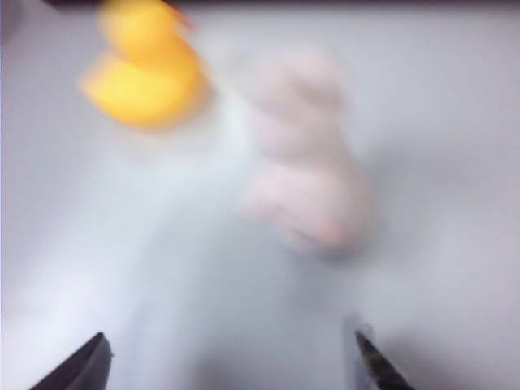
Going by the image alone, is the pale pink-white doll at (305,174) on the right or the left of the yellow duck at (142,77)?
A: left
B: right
B
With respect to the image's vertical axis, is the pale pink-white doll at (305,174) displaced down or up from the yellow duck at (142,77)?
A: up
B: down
B
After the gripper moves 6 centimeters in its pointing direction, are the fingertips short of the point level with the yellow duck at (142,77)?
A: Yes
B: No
A
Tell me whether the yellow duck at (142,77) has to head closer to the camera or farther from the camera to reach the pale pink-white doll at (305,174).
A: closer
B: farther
A
